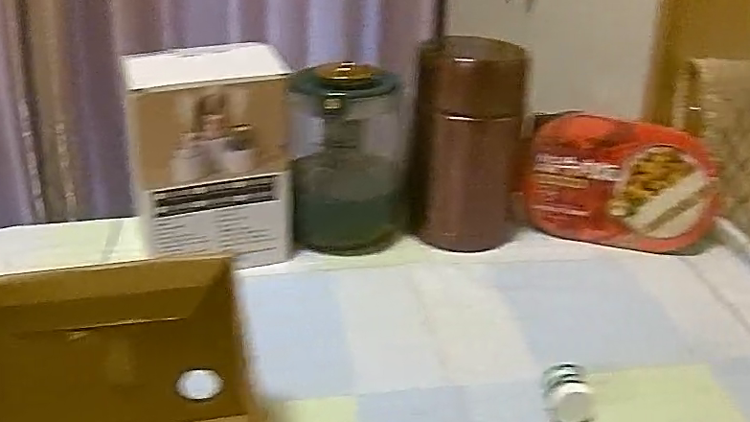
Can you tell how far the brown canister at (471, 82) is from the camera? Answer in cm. Approx. 62.5 centimeters.
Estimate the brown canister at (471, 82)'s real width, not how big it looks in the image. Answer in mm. Approx. 102 millimeters.
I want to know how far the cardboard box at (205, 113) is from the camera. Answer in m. Approx. 0.554 meters.
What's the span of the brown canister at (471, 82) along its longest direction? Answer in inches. Approx. 8.3 inches.
